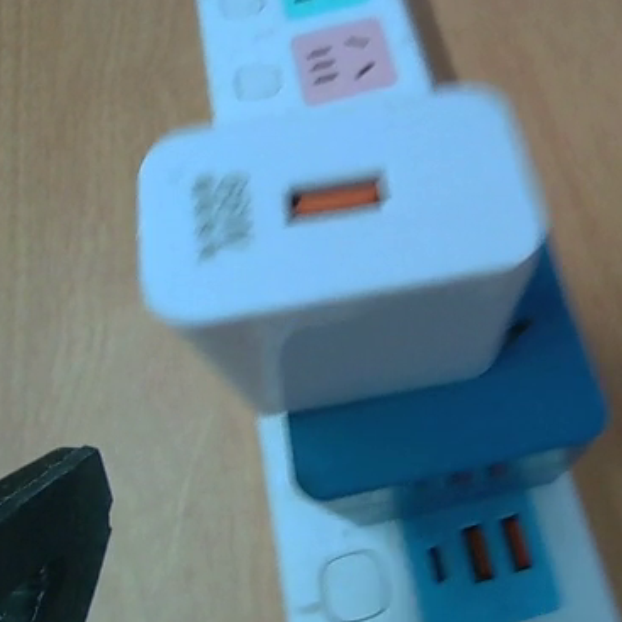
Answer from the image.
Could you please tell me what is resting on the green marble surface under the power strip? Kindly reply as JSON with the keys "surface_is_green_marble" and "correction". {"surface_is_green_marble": false, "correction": "The surface under the power strip is brown with a wood-grain look, not green marble."}
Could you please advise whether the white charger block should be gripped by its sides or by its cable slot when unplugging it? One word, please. Sides
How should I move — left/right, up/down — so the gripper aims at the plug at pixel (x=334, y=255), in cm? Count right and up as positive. -0.9, +3.6
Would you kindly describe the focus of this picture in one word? Blurry
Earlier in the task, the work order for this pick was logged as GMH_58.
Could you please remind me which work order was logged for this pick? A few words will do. Work order GMH_58
